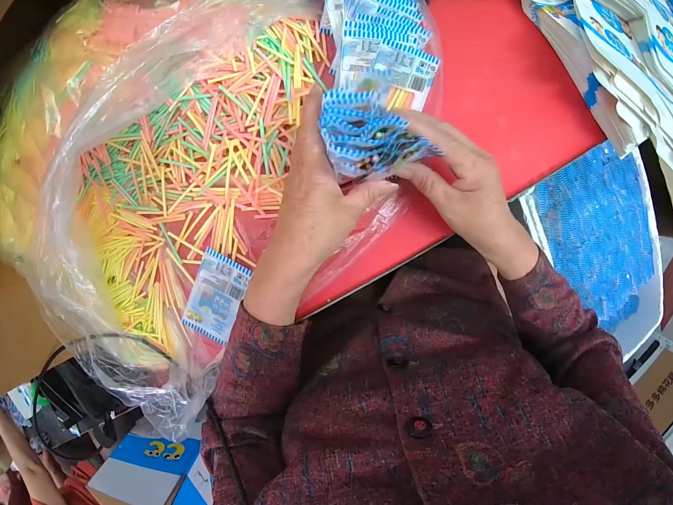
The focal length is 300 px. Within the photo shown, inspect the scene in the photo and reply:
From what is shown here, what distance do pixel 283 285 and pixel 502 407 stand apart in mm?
203

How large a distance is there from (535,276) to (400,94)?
215 mm

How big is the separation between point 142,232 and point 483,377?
40.1 cm

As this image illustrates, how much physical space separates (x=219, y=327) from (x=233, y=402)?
0.099 metres

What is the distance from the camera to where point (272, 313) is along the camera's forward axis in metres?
0.252

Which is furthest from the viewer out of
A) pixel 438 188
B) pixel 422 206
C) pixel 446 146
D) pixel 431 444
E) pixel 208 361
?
pixel 208 361

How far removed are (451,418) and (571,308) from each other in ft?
0.606

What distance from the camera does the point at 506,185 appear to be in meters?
0.288

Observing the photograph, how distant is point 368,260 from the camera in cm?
30.6

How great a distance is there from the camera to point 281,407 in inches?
10.95

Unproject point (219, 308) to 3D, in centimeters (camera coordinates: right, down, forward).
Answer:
(-13.7, 6.4, 32.6)

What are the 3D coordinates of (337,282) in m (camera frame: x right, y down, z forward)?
(0.001, 0.031, 0.310)

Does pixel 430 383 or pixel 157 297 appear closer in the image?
pixel 430 383

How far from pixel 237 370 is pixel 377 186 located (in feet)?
0.709

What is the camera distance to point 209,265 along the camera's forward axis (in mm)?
315

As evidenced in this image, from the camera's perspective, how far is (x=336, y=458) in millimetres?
179

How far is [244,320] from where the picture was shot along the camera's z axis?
0.257m

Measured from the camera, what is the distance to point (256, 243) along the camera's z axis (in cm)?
31.1

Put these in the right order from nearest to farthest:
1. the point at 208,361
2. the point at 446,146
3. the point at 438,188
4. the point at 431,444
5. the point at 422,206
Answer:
the point at 431,444
the point at 446,146
the point at 438,188
the point at 422,206
the point at 208,361

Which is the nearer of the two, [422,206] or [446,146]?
[446,146]

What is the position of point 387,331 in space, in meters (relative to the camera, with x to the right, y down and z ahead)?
(0.054, 0.084, 0.306)

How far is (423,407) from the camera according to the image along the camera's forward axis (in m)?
0.202
